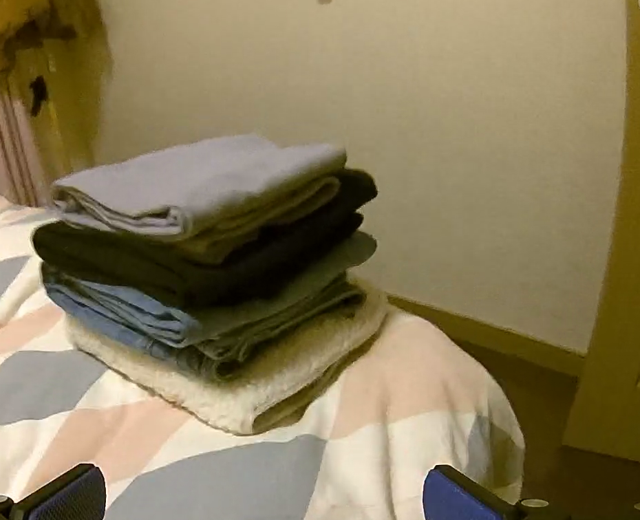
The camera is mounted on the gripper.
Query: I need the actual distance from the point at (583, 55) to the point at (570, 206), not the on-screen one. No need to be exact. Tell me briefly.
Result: Close to 0.4 m.
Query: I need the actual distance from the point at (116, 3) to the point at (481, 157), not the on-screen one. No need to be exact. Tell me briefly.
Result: Close to 1.5 m.
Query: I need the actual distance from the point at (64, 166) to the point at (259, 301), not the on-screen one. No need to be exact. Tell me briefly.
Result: Close to 2.0 m.
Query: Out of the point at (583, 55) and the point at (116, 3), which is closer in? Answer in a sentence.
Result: It's the point at (583, 55).
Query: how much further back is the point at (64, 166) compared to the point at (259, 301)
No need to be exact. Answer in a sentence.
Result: Depth difference is 1.6 m.
